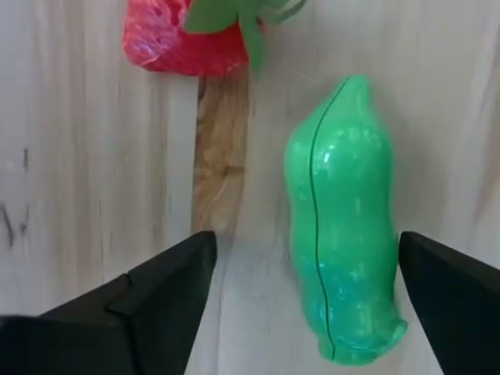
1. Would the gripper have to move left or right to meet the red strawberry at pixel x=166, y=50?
Left, judging by the image.
